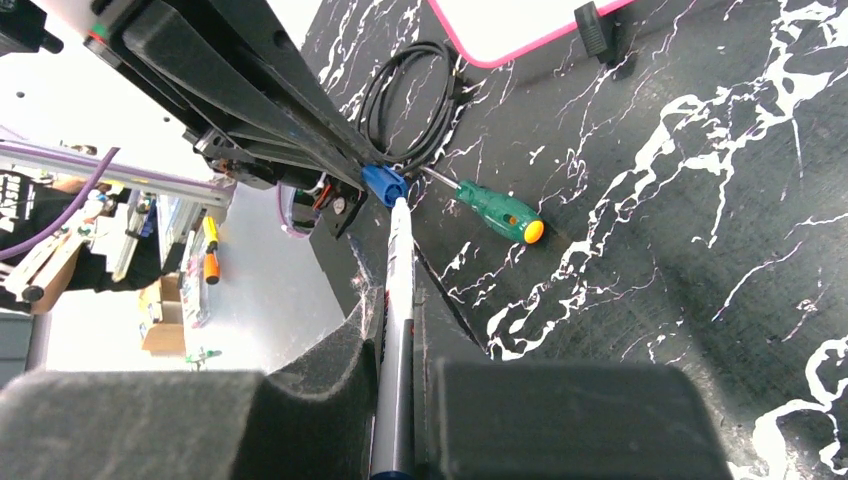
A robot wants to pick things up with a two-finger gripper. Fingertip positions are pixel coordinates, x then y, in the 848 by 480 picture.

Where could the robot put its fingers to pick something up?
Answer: [[490, 242], [514, 183]]

